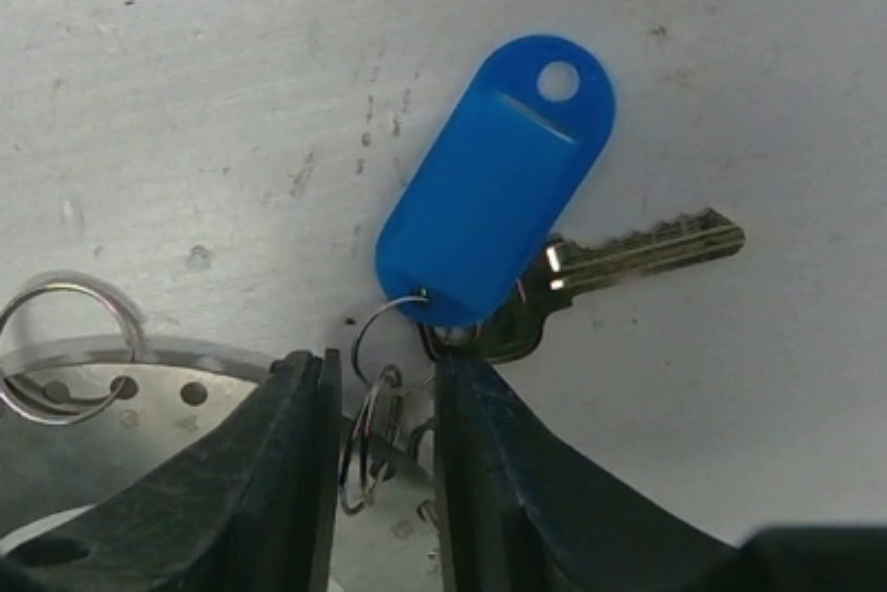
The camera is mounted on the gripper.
### Where should a text box go to avoid covering the small silver key at pixel (693, 241), right or left?
Left.

### Starting at the blue tag at pixel (524, 133) in the picture, which horizontal direction leads toward the small silver key at pixel (693, 241), right or left?
Right.

